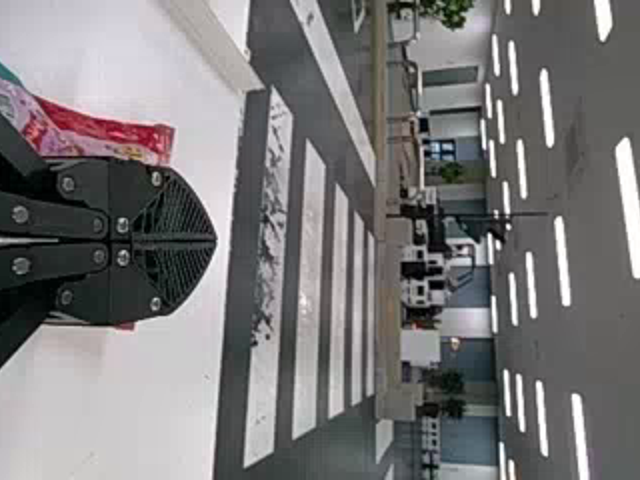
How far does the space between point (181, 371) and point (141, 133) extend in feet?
0.896

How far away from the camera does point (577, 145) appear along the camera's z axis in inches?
202.56

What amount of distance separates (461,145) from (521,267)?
6439 millimetres

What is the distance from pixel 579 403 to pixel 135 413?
20.694 ft

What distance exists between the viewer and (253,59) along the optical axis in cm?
254.1

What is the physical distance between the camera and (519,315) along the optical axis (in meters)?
9.302

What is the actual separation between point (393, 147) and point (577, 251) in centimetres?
363.5

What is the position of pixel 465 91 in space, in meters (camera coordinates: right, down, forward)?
(4.713, -4.839, 13.770)

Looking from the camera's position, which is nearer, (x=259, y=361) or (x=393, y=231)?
(x=259, y=361)

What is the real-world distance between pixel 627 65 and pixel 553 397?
510.7 centimetres

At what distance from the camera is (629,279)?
3777mm

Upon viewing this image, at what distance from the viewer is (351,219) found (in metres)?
4.956

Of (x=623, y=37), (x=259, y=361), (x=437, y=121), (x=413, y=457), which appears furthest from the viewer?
(x=437, y=121)

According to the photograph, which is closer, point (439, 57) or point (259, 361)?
point (259, 361)

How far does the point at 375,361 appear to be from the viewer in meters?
6.284

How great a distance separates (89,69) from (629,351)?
4.727 m

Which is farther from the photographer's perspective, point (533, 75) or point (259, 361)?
point (533, 75)

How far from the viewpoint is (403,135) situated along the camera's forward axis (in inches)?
287.66

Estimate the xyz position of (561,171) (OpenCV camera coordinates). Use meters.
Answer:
(3.393, -0.973, 5.892)

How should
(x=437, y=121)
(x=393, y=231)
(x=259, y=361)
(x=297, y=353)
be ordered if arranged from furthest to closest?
(x=437, y=121) → (x=393, y=231) → (x=297, y=353) → (x=259, y=361)

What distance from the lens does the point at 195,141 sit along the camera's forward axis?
55.4 cm

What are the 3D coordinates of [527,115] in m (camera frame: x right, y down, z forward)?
(3.936, -2.379, 7.989)

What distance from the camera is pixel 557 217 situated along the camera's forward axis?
20.094ft
